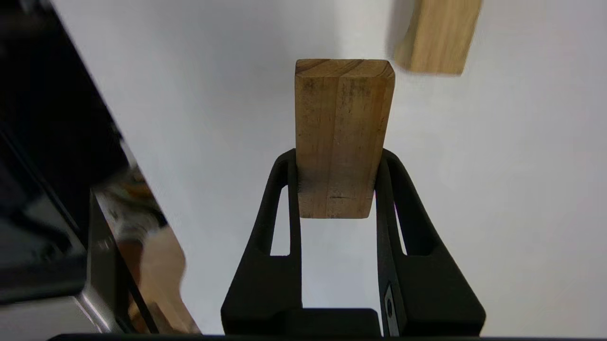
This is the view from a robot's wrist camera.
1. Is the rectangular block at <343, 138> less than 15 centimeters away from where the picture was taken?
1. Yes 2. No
1
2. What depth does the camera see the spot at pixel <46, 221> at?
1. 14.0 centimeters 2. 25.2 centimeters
2
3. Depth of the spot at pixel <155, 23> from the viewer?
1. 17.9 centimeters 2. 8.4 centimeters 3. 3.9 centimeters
1
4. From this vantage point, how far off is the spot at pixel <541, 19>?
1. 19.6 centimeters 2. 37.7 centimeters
1
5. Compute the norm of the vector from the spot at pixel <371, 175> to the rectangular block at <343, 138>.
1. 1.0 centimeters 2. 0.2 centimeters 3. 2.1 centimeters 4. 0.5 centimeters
3
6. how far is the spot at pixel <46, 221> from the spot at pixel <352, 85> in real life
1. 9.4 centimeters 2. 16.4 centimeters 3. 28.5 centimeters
3
